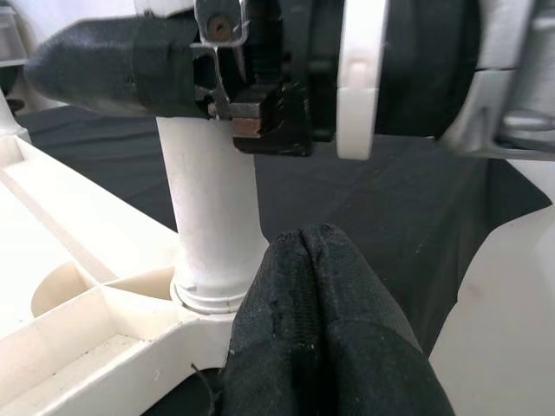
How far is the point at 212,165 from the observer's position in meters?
0.141

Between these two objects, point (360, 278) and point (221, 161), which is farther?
point (221, 161)

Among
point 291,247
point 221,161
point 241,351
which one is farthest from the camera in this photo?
point 221,161

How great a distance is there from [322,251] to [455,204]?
1.121 ft

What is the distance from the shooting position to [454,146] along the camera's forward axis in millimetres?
112

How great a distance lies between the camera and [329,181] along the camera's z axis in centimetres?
42.3

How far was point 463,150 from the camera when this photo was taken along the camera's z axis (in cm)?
11.1

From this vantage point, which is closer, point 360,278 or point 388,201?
point 360,278

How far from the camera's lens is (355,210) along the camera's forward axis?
0.363 metres

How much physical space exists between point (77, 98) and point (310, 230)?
9.1cm

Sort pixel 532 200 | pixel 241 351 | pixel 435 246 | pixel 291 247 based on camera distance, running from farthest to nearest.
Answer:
pixel 532 200 → pixel 435 246 → pixel 291 247 → pixel 241 351

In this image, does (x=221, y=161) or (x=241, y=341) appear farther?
(x=221, y=161)

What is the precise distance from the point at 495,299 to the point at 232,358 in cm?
63.4

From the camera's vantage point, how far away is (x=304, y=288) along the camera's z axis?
0.227 feet

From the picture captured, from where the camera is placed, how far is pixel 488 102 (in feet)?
0.327

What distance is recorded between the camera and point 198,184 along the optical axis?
0.476 feet

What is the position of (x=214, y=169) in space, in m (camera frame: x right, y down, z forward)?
(-0.026, -0.015, 0.142)

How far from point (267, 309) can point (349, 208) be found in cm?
31.1

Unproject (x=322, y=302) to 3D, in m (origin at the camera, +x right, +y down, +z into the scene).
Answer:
(0.008, 0.018, 0.067)

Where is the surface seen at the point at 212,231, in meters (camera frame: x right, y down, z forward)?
(-0.029, 0.011, 0.153)

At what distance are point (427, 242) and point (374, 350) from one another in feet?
0.915

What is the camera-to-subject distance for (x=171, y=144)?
0.139 metres
